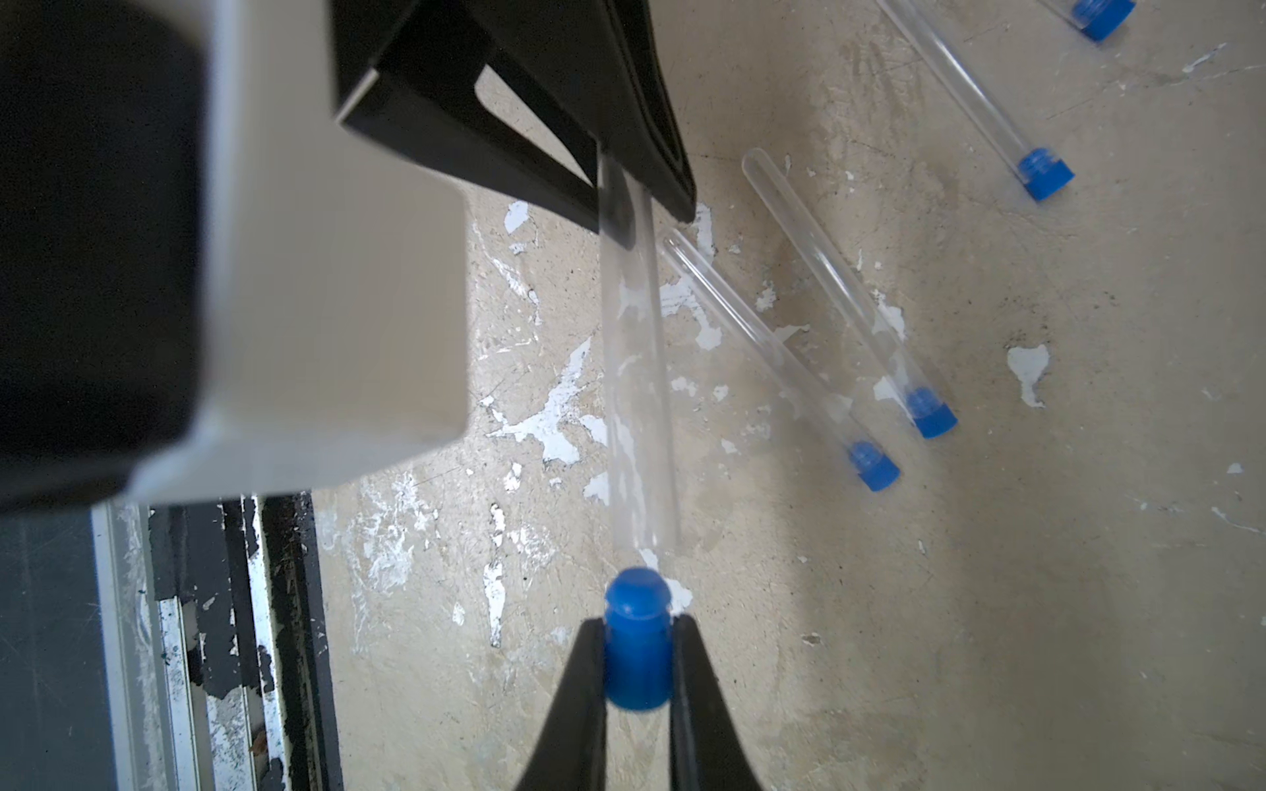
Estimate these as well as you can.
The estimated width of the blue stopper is 0.013 metres.
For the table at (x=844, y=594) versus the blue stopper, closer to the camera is the blue stopper.
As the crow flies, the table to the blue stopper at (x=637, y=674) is 0.185 metres.
